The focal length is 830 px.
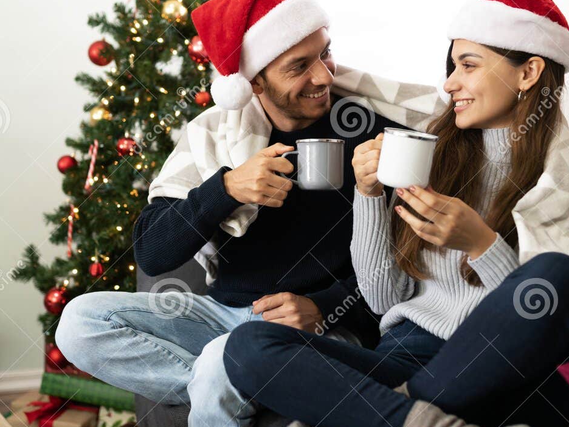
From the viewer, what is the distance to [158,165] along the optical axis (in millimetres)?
2485

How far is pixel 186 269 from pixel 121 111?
0.73m

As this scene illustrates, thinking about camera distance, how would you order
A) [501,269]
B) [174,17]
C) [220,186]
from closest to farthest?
[501,269], [220,186], [174,17]

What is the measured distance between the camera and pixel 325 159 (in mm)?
1574

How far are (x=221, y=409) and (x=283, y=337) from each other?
0.18 metres

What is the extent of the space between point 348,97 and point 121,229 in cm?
90

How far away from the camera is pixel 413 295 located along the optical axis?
1.69m

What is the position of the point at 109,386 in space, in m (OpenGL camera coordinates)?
(-0.52, -0.51, -2.44)

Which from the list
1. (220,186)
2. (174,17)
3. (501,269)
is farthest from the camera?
(174,17)

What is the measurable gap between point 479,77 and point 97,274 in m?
1.37

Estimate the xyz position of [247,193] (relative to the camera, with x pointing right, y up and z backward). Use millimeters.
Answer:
(-73, 39, -1653)

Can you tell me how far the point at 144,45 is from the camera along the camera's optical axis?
2495mm

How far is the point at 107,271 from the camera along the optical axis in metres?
2.49

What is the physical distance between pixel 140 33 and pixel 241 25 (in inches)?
28.0

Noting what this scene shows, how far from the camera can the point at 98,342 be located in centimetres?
168

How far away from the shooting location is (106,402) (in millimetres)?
2393

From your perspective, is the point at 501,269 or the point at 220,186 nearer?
the point at 501,269

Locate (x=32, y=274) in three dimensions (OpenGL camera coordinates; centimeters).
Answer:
(-79, -19, -259)

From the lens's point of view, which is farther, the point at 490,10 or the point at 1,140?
the point at 1,140

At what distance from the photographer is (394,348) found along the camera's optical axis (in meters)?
1.57

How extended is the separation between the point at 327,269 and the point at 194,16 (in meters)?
0.67

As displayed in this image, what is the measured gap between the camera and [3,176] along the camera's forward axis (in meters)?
3.10

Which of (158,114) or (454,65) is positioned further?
(158,114)
